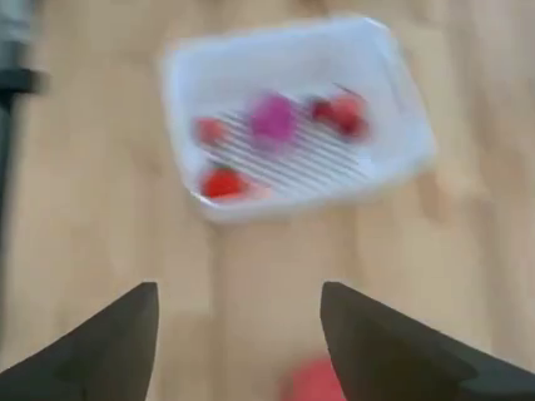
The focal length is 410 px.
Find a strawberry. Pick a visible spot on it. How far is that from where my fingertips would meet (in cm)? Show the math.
Where the fingertips would meet: pixel (247, 294), depth: about 10.9 cm
Strawberry: pixel (226, 184), depth: about 37.2 cm
Forward = object depth - fingertip depth = 37.2 - 10.9 = 26.3 cm
Right of the fingertips: about 0.6 cm
Down from the fingertips: about -5.6 cm
Total distance = sqrt(forward^2 + right^2 + down^2) = sqrt(26.3^2 + 0.6^2 + (-5.6)^2) = 26.9 cm
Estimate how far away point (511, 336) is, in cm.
35.7
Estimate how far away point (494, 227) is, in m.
0.385
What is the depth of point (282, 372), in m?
0.352
